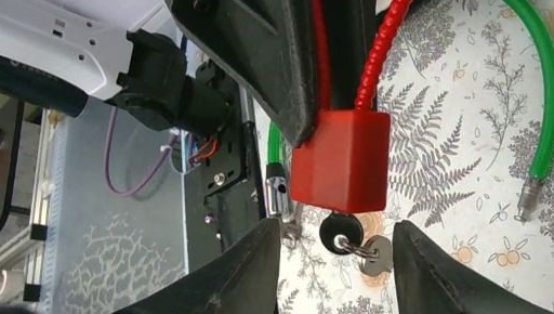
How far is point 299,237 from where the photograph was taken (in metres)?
0.465

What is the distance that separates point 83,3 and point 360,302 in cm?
67.0

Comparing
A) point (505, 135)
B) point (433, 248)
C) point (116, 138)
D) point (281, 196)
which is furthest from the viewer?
point (116, 138)

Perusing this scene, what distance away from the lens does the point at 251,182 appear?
0.536m

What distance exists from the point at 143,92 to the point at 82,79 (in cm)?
5.5

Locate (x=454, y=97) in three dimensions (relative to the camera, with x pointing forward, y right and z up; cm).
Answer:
(38.8, 15.4, 5.1)

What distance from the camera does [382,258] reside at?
0.392m

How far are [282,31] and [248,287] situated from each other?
8.4 centimetres

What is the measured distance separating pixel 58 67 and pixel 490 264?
418mm

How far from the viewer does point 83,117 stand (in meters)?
0.908

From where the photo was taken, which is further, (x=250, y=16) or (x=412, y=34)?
(x=412, y=34)

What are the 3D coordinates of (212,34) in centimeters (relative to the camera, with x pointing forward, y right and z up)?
(18.2, -2.3, 4.6)

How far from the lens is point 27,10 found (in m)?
0.443

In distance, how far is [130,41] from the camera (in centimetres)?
49.8

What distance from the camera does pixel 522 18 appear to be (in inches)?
14.07

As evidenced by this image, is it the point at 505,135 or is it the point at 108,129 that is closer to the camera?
the point at 505,135

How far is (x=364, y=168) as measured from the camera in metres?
0.136

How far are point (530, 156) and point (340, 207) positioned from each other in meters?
0.257

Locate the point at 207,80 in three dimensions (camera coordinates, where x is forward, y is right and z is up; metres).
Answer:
(0.629, -0.088, 0.099)

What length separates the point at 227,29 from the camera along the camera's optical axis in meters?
0.180

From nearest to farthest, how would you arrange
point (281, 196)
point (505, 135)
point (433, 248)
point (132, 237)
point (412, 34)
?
point (433, 248) < point (505, 135) < point (412, 34) < point (281, 196) < point (132, 237)

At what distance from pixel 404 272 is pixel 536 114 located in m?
0.282

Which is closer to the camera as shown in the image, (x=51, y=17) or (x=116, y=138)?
(x=51, y=17)
